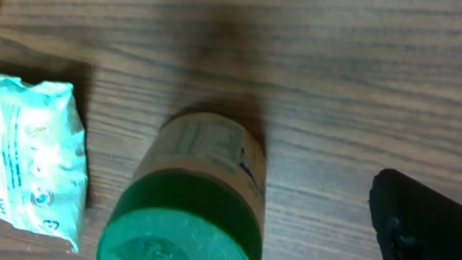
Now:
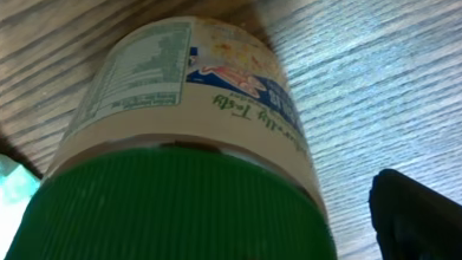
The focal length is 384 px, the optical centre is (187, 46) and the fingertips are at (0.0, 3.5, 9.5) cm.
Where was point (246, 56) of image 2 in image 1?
[260, 165]
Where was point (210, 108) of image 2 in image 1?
[246, 184]
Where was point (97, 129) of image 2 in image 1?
[196, 163]
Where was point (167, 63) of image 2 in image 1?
[231, 149]
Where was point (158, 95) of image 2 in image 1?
[227, 164]
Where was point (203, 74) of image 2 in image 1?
[245, 166]
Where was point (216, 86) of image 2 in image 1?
[249, 176]
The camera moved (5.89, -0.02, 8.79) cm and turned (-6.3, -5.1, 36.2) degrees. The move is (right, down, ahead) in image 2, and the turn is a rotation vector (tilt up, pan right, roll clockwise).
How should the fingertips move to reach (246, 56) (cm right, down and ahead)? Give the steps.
Same point in image 1: (260, 165)
Lens distortion: small
Without the rotation = (260, 165) rotated by (6.3, 5.1, -36.2) degrees = (336, 49)
Parallax in x = 336 − 246 = 90 px
Pixels from centre = 336 − 187 = 149 px
Depth = (focal length × move right − pixels from centre × move ahead) ÷ parallax = (384 × 5.89 − 149 × 8.79) ÷ 90 = (2261.76 − 1309.71) ÷ 90 = 952.05 ÷ 90 = 10.6 cm
Right of the camera = (x − centre x) × depth ÷ focal length = (246 − 187) × 10.6 ÷ 384 = 1.6 cm
Down from the camera = (y − centre y) × depth ÷ focal length = (56 − 46) × 10.6 ÷ 384 = 0.3 cm
From the fingertips = (right, down, depth) − fingertips = (1.6, 0.3, 10.6) − (0.0, 3.5, 9.5) = (1.6, -3.2, 1.1) cm
Between the fingers? no
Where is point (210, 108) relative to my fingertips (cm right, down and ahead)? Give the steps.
Same point in image 1: (246, 184)
Lens distortion: small
Without the rotation = (246, 184) rotated by (6.3, 5.1, -36.2) degrees = (335, 72)
Parallax in x = 335 − 210 = 125 px
Pixels from centre = 335 − 187 = 148 px
Depth = (focal length × move right − pixels from centre × move ahead) ÷ parallax = (384 × 5.89 − 148 × 8.79) ÷ 125 = (2261.76 − 1300.92) ÷ 125 = 960.84 ÷ 125 = 7.7 cm
Right of the camera = (x − centre x) × depth ÷ focal length = (210 − 187) × 7.7 ÷ 384 = 0.5 cm
Down from the camera = (y − centre y) × depth ÷ focal length = (108 − 46) × 7.7 ÷ 384 = 1.2 cm
From the fingertips = (right, down, depth) − fingertips = (0.5, 1.2, 7.7) − (0.0, 3.5, 9.5) = (0.5, -2.3, -1.8) cm
Between the fingers? no
